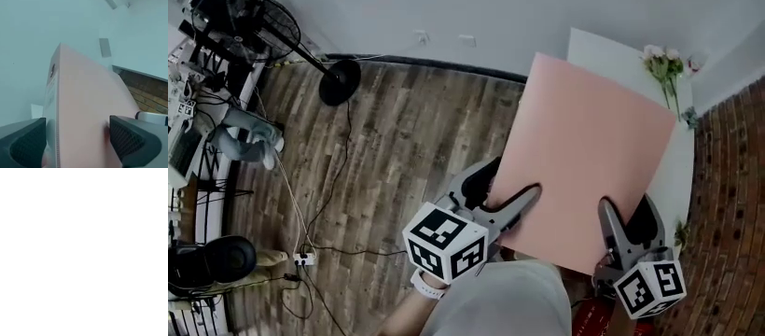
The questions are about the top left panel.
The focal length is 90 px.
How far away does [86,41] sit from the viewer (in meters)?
0.927

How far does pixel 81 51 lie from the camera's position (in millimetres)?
936

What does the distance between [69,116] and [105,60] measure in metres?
1.062

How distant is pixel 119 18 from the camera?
1.014 meters

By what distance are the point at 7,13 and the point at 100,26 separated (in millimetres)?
926

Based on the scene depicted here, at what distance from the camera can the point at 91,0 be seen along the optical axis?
779mm

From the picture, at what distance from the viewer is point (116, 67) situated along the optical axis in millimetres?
1076

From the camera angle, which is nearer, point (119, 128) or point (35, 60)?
point (119, 128)

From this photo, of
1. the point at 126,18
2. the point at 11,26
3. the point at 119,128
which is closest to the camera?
the point at 119,128

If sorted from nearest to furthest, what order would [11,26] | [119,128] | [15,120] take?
[119,128] < [11,26] < [15,120]

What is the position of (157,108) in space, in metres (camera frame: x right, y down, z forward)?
(0.648, 0.229, 0.706)

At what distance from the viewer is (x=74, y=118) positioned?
0.284 ft

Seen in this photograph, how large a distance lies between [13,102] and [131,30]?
4.815 feet

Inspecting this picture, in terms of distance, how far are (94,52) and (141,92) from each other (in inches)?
25.78

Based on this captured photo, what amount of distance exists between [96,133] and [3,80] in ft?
2.840

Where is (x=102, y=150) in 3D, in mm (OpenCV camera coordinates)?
(19, 67, 84)

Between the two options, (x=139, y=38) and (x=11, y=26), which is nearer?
(x=11, y=26)

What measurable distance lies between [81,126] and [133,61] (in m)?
0.952

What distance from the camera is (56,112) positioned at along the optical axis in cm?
7.9

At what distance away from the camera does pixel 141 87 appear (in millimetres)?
866

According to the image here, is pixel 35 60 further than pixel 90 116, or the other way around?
pixel 35 60

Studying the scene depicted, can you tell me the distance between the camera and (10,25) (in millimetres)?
512

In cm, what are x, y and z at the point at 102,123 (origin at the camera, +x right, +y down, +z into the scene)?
(2.1, 4.4, 10.1)
